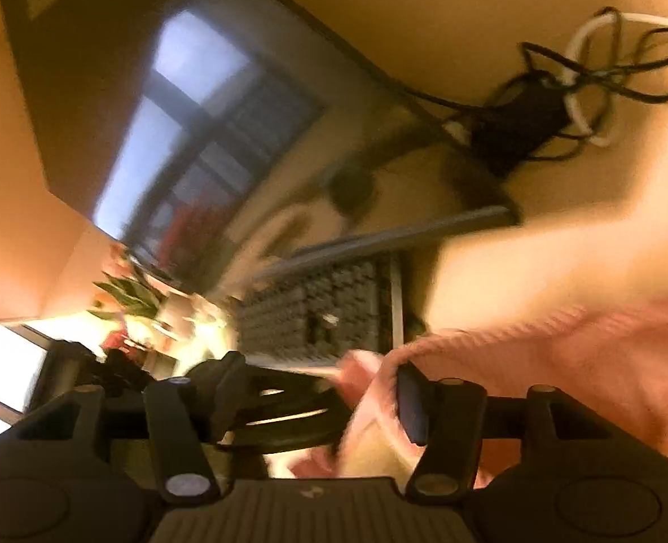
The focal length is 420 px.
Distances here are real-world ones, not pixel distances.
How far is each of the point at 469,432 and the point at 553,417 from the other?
0.93 inches

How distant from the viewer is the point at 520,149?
31.8 cm

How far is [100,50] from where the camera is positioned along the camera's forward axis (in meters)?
0.262

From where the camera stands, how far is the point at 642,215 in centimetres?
19.9

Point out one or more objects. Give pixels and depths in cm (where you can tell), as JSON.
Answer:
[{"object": "garment", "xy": [590, 354]}, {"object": "keyboard", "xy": [325, 309], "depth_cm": 42.9}, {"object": "dark monitor", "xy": [196, 105]}]

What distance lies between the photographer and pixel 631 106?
0.229 metres

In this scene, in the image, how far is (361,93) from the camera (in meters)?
0.211

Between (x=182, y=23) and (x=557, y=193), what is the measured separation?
276 millimetres

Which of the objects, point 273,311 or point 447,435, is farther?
point 273,311

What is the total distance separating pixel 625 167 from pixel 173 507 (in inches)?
11.49

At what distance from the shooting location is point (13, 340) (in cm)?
221.1

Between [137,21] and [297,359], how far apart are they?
372mm

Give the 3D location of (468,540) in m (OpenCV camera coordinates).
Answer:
(0.018, 0.035, 0.044)

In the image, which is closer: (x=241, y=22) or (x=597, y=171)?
(x=241, y=22)

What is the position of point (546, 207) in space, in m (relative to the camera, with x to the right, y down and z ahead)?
(0.154, -0.045, 0.275)

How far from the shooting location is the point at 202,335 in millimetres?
807

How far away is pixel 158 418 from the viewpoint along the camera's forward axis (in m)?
0.075
